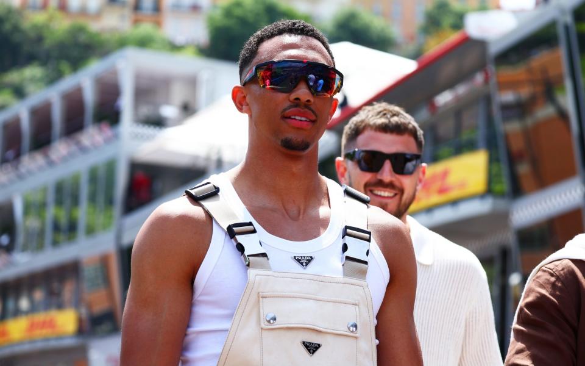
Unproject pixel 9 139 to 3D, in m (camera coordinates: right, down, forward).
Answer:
(-16.46, -2.53, 60.06)

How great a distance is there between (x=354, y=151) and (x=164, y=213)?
84.8 inches

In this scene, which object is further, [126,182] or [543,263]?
[126,182]

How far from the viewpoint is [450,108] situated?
27.1m

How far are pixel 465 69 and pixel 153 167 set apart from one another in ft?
71.3

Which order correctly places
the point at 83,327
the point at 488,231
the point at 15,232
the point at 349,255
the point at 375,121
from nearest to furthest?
the point at 349,255, the point at 375,121, the point at 488,231, the point at 83,327, the point at 15,232

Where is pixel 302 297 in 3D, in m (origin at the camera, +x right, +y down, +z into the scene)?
(0.03, 0.32, 2.88)

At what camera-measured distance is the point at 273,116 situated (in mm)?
3189

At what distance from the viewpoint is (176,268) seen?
9.46 ft

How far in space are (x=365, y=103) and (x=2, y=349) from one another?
42474mm

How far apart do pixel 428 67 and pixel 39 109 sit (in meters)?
35.9

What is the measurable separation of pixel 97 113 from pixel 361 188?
4523cm

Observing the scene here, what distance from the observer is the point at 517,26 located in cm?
2003

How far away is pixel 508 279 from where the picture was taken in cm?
2498

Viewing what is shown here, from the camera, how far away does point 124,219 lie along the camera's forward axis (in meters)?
41.2

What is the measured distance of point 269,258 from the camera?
9.67 ft

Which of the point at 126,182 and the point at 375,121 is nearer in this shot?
the point at 375,121

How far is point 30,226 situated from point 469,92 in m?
27.5

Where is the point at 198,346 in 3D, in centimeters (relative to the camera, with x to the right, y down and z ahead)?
(-26, 46, 290)

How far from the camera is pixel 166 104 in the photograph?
4962 cm

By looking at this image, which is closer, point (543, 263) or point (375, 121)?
point (543, 263)

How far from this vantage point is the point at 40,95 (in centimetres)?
5419

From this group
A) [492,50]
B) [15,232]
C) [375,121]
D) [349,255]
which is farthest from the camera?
[15,232]
